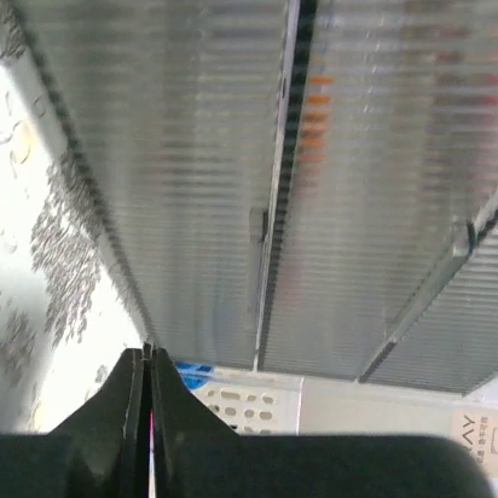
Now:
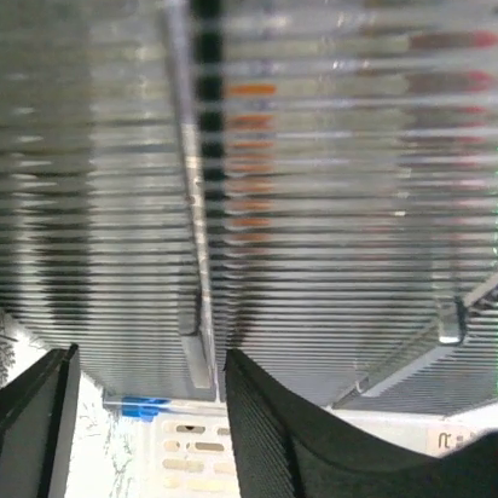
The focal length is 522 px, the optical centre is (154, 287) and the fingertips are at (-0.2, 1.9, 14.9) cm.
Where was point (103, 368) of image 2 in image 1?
[162, 317]
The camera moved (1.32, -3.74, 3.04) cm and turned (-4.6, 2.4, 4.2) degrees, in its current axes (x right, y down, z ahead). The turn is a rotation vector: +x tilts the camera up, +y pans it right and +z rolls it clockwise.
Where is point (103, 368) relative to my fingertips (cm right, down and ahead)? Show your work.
Same point in image 1: (162, 317)
Lens distortion: small
With the camera's turn undone = (162, 317) rotated by (4.6, -2.4, -4.2) degrees = (141, 275)
Parallax in y = 275 - 368 = -93 px
Pixels from centre = 275 - 287 = -12 px
Depth = (focal length × move down - pixels from centre × move ahead) / parallax = (522 × (-3.74) - (-12) × 3.04) / (-93) = (-1952.28 - (-36.48)) / (-93) = -1915.8 / (-93) = 20.6 cm
Right of the camera = (x - centre x) × depth / focal length = (103 - 154) × 20.6 / 522 = -2.0 cm
Down from the camera = (y - centre y) × depth / focal length = (368 - 287) × 20.6 / 522 = 3.2 cm
Offset = (right, down, depth) - fingertips = (-2.0, 3.2, 20.6) - (-0.2, 1.9, 14.9) = (-1.8, 1.3, 5.7) cm
Between the fingers? no
